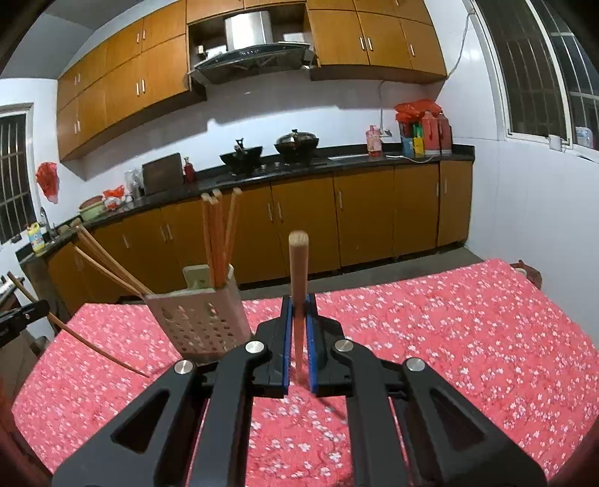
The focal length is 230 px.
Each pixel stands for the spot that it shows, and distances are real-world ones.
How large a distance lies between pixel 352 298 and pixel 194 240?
1313 mm

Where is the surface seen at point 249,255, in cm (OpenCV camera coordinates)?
(-34.0, 8.3, 154.7)

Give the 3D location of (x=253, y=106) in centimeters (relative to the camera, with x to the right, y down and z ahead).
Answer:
(-38.4, -114.5, 166.3)

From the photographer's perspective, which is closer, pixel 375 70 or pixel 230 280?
pixel 230 280

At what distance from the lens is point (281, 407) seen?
0.800ft

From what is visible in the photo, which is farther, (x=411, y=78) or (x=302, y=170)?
(x=411, y=78)

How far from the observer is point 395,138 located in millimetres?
1834

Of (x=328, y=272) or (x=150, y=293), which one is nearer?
(x=150, y=293)

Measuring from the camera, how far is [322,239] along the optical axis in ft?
5.06

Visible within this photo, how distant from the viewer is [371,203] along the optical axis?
146.3cm

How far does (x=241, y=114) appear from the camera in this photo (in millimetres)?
1679

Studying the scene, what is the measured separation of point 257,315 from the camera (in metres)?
0.42

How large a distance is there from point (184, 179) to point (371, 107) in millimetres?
1776

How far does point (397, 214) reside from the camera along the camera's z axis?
1506mm

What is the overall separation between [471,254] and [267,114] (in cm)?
208.8

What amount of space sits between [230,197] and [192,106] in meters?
1.06

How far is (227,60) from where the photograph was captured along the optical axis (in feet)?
3.74
